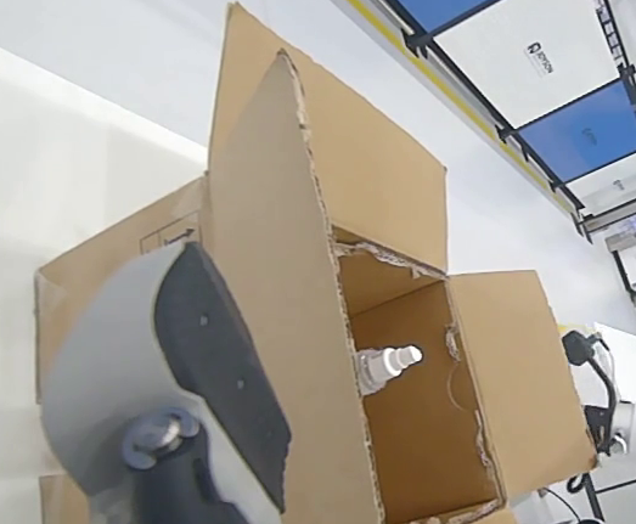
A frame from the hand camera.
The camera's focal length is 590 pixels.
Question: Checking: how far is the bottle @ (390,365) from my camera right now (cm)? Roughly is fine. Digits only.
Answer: 53

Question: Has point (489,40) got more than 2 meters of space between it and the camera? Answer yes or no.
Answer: Yes.

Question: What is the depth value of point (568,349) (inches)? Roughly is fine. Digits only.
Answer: 27

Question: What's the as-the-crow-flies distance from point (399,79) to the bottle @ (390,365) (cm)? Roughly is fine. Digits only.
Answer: 274

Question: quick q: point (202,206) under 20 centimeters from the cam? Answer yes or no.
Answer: No.

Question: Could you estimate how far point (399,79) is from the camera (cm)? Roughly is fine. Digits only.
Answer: 304

